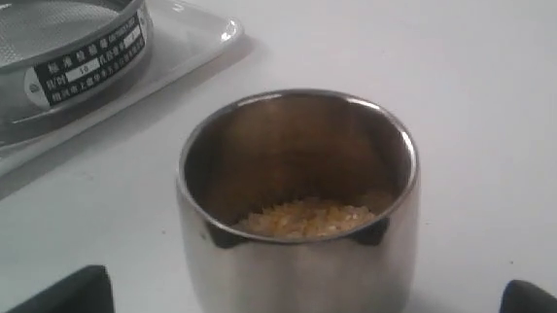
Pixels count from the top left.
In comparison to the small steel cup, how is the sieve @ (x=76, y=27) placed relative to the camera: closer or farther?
farther
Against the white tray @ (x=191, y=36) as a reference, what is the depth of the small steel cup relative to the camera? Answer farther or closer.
closer
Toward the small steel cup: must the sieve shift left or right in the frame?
right
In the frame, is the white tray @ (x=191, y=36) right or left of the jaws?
left
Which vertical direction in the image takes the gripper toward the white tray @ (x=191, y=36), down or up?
up
